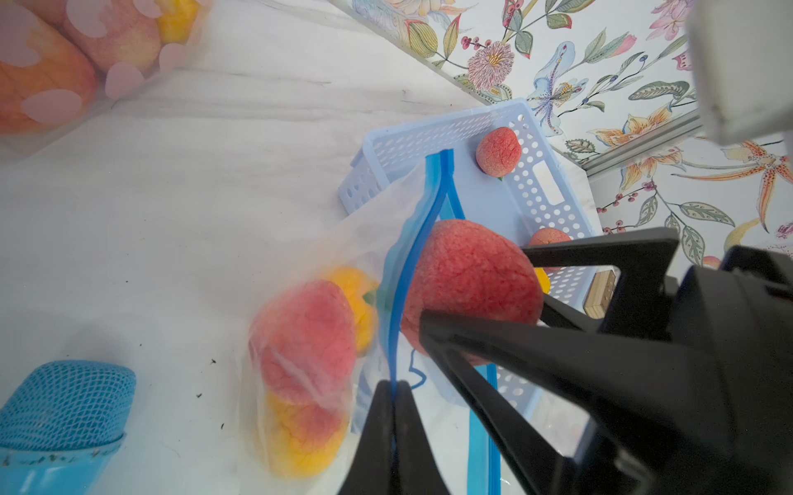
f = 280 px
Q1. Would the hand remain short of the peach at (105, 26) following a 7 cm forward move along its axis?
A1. Yes

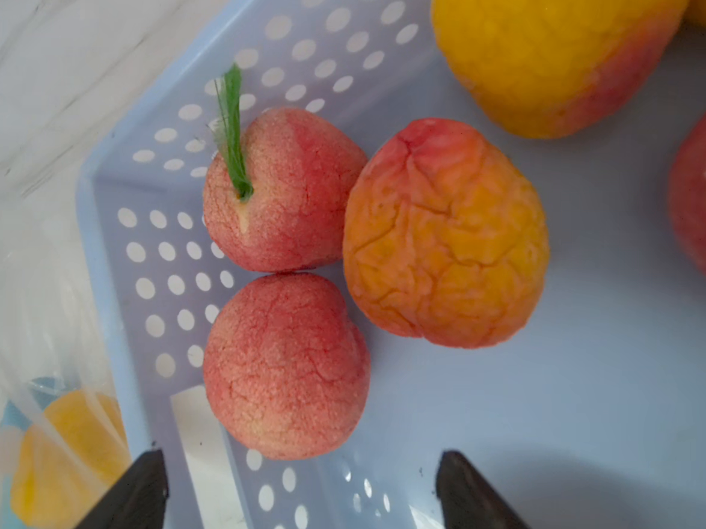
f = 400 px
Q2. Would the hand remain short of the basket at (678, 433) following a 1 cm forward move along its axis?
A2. Yes

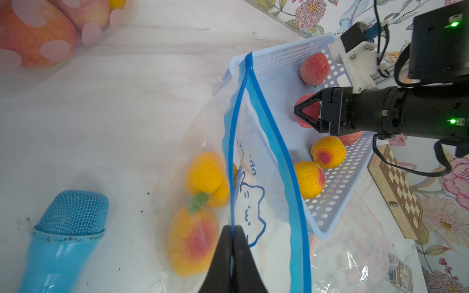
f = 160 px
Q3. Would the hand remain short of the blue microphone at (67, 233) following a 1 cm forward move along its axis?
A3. Yes

